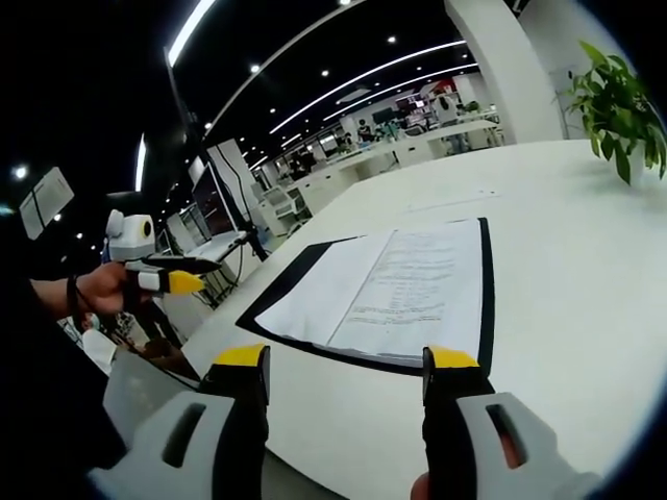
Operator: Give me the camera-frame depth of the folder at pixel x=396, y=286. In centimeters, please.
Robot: 31.2cm
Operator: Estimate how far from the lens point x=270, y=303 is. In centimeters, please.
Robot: 45.9cm
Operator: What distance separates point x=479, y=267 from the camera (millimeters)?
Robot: 262mm
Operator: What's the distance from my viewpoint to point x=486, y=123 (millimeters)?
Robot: 1762mm
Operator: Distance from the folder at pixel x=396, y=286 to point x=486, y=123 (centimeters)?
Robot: 262.4cm
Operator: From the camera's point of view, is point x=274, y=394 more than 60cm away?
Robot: No
